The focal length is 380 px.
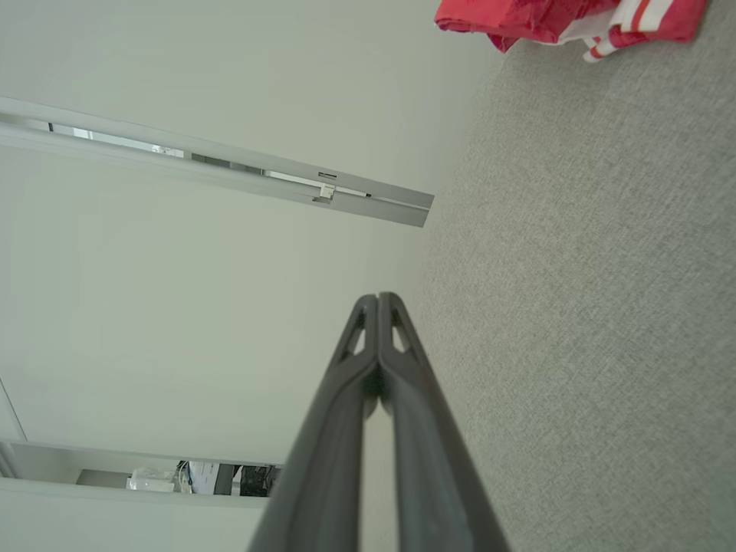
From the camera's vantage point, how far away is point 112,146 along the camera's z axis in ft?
2.281

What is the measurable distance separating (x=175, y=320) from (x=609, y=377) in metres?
0.959

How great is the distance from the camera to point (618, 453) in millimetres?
164

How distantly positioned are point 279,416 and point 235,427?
0.148 metres

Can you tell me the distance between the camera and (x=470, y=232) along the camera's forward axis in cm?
32.2

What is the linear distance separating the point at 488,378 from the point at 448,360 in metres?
0.062

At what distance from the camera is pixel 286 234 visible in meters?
0.816

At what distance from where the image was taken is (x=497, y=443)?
0.788 ft

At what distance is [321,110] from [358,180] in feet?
0.488

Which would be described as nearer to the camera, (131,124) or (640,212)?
(640,212)

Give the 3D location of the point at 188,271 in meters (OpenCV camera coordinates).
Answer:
(-0.403, -0.011, 0.853)

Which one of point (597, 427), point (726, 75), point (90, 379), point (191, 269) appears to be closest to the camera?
point (726, 75)

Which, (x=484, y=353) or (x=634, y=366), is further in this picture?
(x=484, y=353)

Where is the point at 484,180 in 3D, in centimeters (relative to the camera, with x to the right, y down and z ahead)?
(9.8, -8.0, 31.5)

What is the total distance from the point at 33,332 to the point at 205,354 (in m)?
0.423

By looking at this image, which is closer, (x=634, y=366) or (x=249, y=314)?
(x=634, y=366)

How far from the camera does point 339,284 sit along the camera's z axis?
0.898 m

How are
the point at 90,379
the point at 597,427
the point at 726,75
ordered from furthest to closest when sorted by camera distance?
the point at 90,379
the point at 597,427
the point at 726,75

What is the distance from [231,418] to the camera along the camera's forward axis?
1.155 meters

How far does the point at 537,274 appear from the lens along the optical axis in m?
0.227

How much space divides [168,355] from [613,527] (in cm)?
104.9

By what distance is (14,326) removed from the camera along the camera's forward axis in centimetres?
91.2

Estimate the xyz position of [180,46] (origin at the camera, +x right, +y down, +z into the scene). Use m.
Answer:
(-0.308, -0.379, 0.610)
